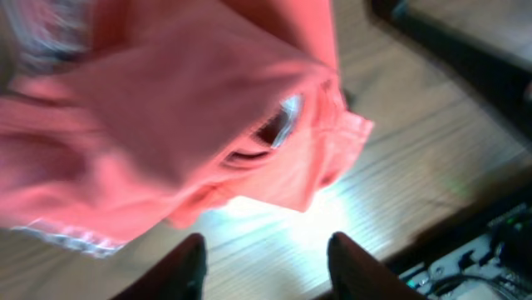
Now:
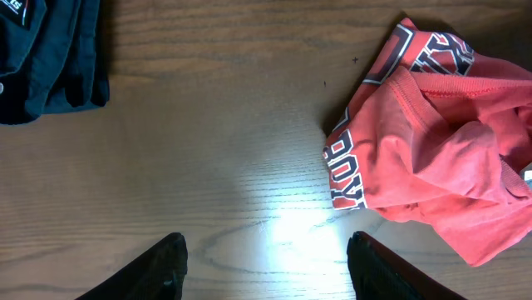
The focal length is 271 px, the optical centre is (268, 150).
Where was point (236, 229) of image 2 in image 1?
[54, 272]
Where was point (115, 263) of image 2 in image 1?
out of view
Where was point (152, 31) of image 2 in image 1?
out of view
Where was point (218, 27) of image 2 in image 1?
out of view
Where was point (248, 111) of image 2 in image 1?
out of view
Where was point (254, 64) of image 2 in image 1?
out of view
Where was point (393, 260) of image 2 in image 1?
on the gripper
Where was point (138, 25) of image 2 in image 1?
out of view
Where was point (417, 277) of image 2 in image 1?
on the gripper
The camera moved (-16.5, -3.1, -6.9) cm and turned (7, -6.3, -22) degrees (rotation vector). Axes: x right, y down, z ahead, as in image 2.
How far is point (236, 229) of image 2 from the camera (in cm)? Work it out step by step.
Match in image 1: (54, 272)
Lens distortion: small
With the camera's turn undone = (54, 272) rotated by (-7, 6.3, 22) degrees = (57, 219)
Disparity in x = 57 − 236 = -179 px
Pixels from centre = 57 − 268 = -211 px
Depth = (focal length × move right − pixels from centre × move ahead) / disparity = (271 × (-16.5) − (-211) × (-6.9)) / (-179) = (-4471.5 − 1455.9) / (-179) = -5927.4 / (-179) = 33.1 cm
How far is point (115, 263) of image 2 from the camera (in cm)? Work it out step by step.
Match in image 1: out of view, so can't triangulate
Depth by eye ≈ 34.7 cm
